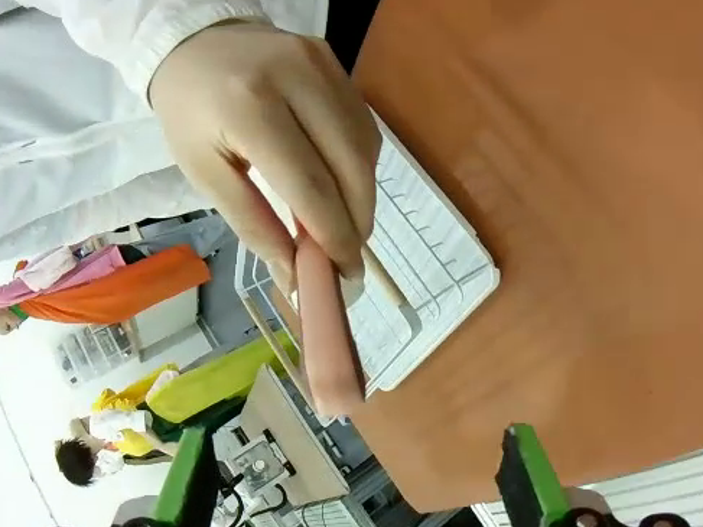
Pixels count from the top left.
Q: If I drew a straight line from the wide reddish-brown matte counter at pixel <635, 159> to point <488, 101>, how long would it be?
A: About 6.5 in.
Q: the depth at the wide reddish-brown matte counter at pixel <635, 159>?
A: About 15.3 in.
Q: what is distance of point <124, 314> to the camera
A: About 102.3 in.
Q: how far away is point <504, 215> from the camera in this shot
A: About 21.4 in.
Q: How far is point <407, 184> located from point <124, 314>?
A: About 93.5 in.
